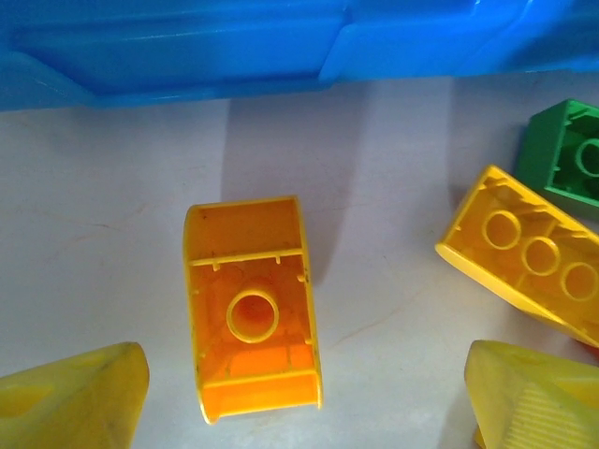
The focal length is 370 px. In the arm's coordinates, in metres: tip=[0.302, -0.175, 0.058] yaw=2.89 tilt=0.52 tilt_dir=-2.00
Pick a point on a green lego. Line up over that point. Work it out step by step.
Green lego: at (558, 158)
Going straight down, the gripper lands at: (303, 353)
Offset right in the image ≈ 0.090 m
Offset up in the image ≈ 0.058 m
Image right, in the arm's axes = (cos(yaw), sin(yaw)) = (cos(2.89), sin(2.89)) = (-0.969, 0.249)
Image up, in the arm's axes = (-sin(yaw), cos(yaw)) = (-0.249, -0.969)
Move = offset right × image right + offset up × image up = 0.090 × (-0.969, 0.249) + 0.058 × (-0.249, -0.969) = (-0.102, -0.034) m
Goal = tip + move = (0.302, -0.175) + (-0.102, -0.034) = (0.200, -0.209) m
Length of the move = √((-0.102)² + (-0.034)²) = 0.108 m
Lined up to begin with (within 0.02 m)? 0.108 ≥ 0.02, so no
